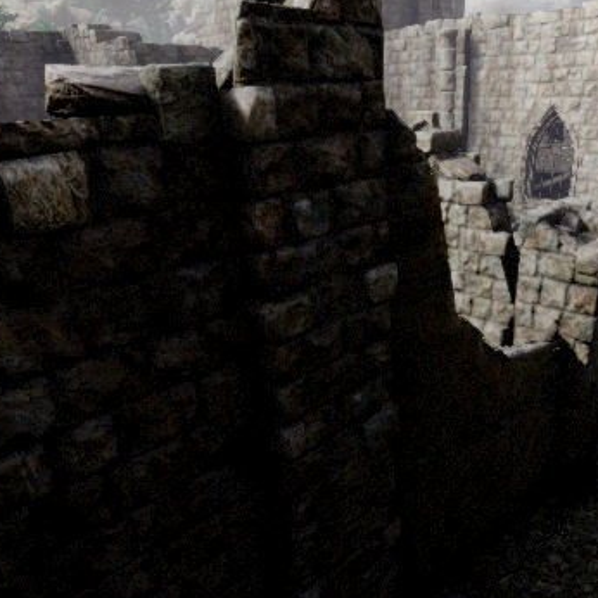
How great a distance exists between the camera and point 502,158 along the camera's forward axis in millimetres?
19131

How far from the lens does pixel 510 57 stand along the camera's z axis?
18.0 metres

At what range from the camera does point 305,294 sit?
14.1 ft

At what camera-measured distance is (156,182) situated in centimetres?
379

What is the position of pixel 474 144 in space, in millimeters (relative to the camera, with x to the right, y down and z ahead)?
(6511, -5648, 19947)

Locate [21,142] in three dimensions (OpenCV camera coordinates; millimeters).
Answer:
(-1429, -813, 3295)

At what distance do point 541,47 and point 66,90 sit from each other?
17.7 meters

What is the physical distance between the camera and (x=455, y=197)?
9.65m

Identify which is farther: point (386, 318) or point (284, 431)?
point (386, 318)

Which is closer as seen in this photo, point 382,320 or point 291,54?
point 291,54

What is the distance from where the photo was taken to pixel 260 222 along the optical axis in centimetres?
399

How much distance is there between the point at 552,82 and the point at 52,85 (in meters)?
17.4

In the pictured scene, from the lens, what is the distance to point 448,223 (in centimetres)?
990

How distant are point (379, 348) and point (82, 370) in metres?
2.43

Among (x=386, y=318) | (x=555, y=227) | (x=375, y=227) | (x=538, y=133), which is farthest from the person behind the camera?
(x=538, y=133)

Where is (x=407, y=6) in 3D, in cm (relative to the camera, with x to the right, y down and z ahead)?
(618, -1606, 3119)

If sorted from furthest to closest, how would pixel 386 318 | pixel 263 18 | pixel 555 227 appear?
pixel 555 227
pixel 386 318
pixel 263 18

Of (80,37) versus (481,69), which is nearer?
(481,69)

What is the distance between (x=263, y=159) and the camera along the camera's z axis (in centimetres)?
386

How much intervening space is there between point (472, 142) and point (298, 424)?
18.1 metres

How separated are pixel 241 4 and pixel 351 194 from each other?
147cm

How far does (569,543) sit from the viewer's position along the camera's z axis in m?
7.79

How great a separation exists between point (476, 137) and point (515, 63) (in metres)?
2.77
